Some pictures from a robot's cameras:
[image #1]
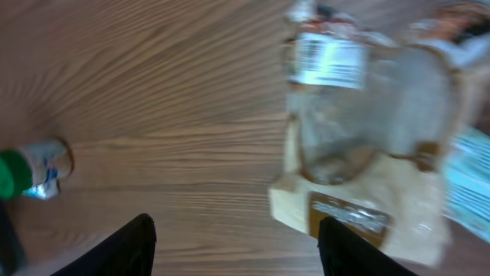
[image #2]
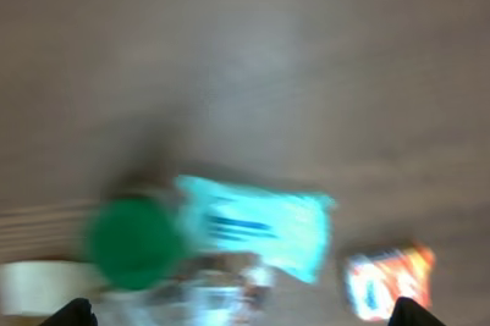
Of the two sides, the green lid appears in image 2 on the left.
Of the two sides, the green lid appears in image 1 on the left.
